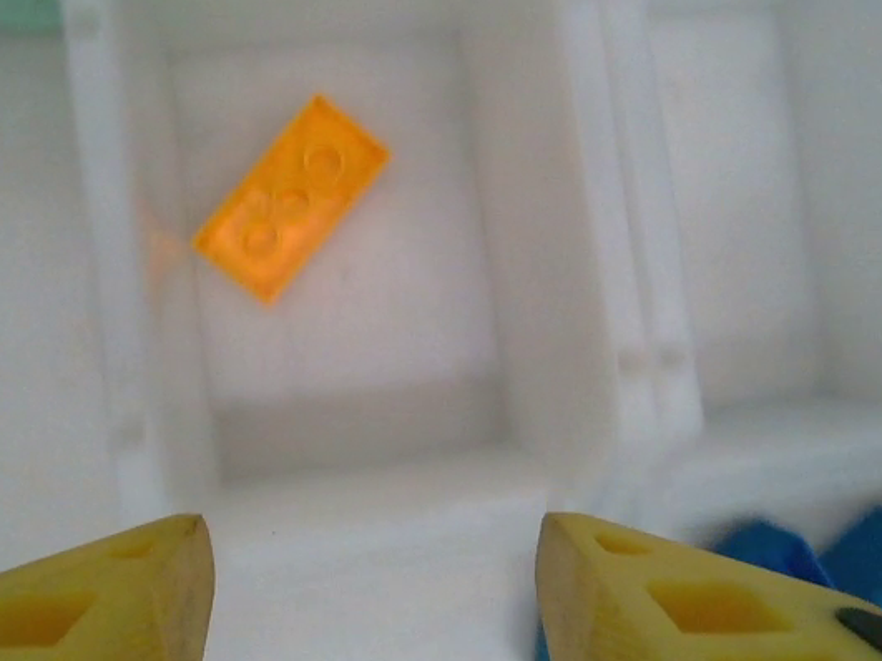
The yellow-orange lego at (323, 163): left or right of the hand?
Left
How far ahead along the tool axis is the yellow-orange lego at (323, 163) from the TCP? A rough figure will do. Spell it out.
Fourteen centimetres
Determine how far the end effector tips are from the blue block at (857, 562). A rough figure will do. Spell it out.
Twenty-two centimetres
